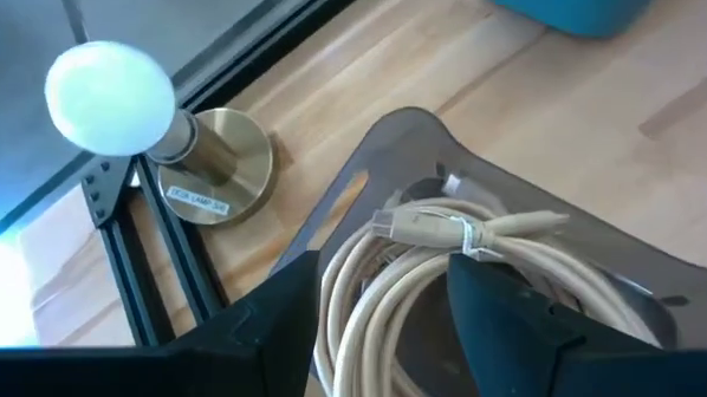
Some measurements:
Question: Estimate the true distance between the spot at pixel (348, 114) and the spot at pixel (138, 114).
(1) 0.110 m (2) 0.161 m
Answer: (2)

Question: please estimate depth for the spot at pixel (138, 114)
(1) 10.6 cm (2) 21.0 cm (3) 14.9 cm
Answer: (2)

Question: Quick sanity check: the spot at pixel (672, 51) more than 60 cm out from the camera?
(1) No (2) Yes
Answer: (1)

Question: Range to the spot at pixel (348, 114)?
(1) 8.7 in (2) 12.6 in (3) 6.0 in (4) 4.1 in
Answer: (2)

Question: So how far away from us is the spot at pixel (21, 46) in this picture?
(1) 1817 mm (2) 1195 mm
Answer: (1)

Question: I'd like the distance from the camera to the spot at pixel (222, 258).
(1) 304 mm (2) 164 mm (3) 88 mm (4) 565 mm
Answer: (1)

